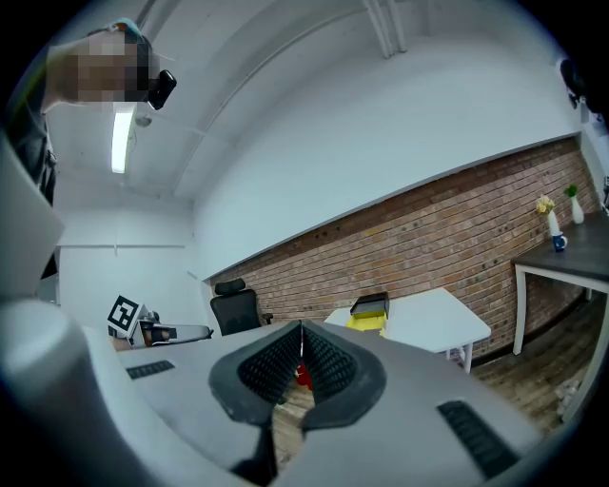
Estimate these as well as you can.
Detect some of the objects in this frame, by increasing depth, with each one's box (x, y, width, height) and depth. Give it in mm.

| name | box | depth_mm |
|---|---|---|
| yellow and black tray | [346, 292, 43, 45] | 702 |
| black office chair | [210, 278, 63, 58] | 1441 |

